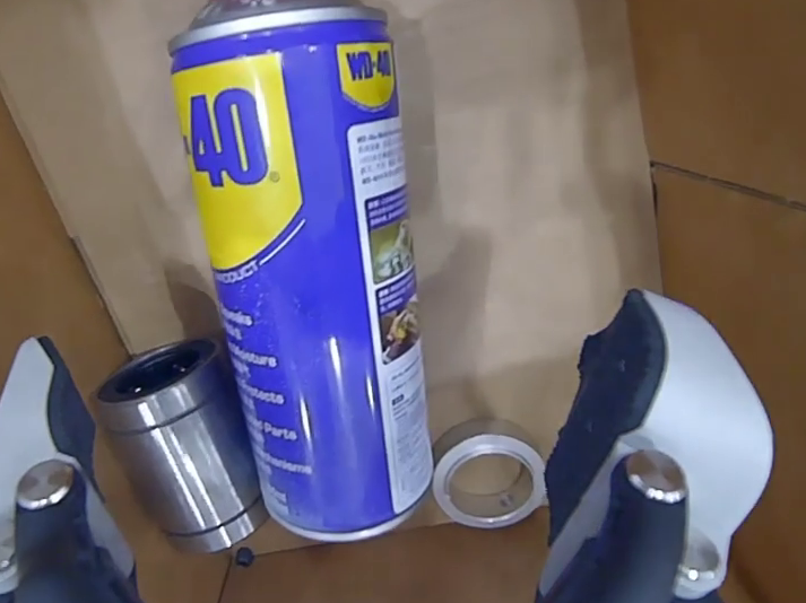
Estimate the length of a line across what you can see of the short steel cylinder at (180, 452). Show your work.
Actual size ≈ 8.1 cm
Endpoints: (155, 350), (205, 552)
Apparent size = √((205 − 155)² + (552 − 350)²) = 208 px
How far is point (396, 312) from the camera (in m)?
0.161
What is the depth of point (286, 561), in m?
0.265
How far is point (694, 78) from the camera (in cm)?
14.6
